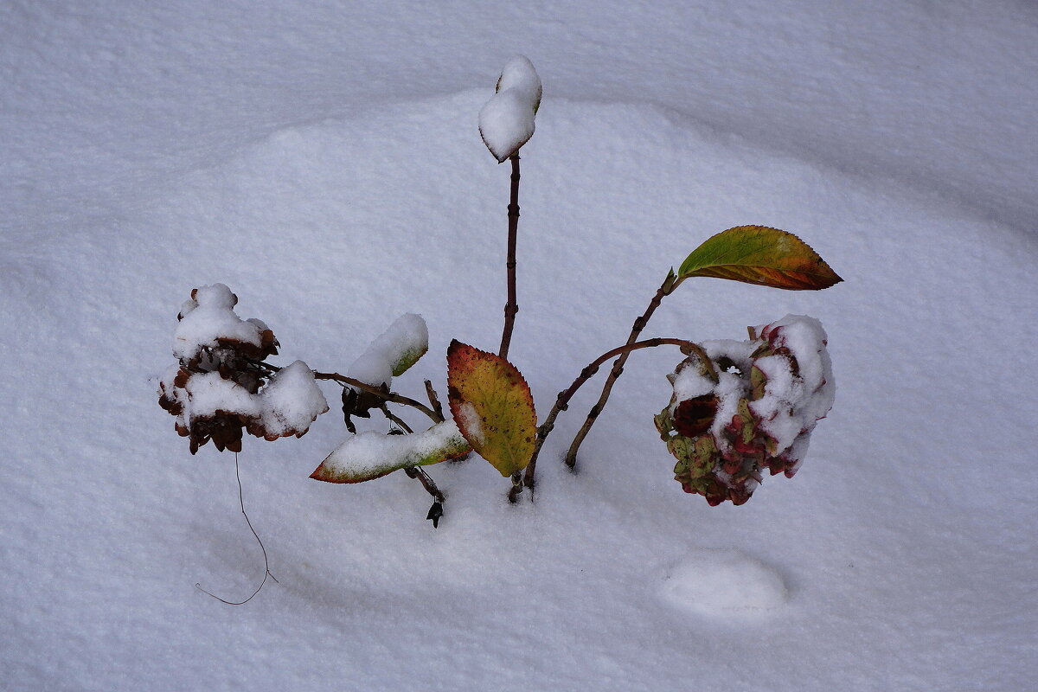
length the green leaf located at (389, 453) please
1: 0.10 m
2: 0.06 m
1
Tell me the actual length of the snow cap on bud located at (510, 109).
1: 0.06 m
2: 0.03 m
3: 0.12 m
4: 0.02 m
1
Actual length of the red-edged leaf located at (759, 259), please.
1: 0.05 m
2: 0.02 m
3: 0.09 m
3
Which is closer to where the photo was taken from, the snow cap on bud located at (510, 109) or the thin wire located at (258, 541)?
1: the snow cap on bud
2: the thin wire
1
